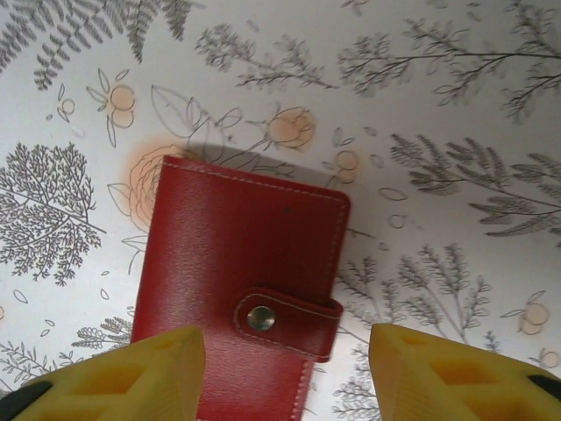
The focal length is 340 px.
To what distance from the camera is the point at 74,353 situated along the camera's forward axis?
0.15 meters

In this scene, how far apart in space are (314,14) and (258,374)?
145 mm

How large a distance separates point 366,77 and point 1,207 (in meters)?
0.17

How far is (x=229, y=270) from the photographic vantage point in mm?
130

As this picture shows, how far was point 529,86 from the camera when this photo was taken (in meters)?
0.13

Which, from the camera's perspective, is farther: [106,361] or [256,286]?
[256,286]

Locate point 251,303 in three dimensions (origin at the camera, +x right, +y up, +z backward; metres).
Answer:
(-0.012, -0.034, -0.127)

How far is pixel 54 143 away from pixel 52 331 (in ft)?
0.28

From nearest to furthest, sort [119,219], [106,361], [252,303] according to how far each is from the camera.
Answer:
1. [106,361]
2. [252,303]
3. [119,219]

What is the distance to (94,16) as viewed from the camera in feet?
0.46

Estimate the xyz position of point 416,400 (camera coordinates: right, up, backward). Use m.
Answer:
(0.025, -0.036, -0.064)

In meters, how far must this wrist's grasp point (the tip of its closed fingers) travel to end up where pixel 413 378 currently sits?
0.04

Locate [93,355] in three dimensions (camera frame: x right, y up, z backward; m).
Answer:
(-0.085, -0.065, -0.152)

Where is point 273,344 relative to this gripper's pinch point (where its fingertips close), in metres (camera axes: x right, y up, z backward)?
(-0.005, -0.015, -0.035)

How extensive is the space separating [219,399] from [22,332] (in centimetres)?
9.6

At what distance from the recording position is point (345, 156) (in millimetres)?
139

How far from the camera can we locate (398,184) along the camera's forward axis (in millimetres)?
138

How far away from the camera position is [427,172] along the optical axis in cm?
13.7

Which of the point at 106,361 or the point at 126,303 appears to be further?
the point at 126,303

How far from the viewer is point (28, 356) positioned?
154 mm

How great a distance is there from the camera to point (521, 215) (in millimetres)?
136

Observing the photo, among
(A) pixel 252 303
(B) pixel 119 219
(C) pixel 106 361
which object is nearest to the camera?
(C) pixel 106 361

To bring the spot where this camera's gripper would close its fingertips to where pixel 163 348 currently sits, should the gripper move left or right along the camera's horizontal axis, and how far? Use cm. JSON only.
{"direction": "left", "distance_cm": 2.8}

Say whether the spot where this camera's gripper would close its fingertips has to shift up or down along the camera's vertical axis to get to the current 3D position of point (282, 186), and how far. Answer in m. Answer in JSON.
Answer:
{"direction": "up", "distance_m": 0.044}

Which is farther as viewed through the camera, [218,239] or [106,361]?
[218,239]

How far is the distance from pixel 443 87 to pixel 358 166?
0.04 meters

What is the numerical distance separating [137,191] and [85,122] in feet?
0.12
